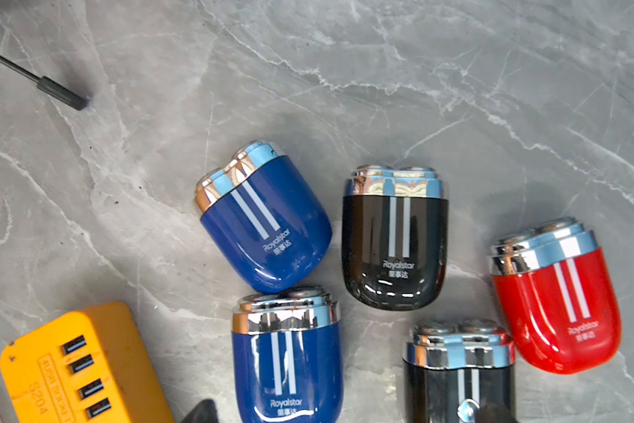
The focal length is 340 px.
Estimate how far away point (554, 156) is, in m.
0.207
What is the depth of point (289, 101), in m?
0.210
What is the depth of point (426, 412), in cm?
16.9
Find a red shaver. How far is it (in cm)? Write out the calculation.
Position in the image: (554, 288)
Opposite edges: (505, 315), (610, 281)
Span in pixels = sqrt((610 - 505)^2 + (315 - 281)^2) = 110 px
True span ≈ 5.3 cm
Depth = focal length * true span / span in pixels = 340 * 5.3 / 110 = 16.4 cm
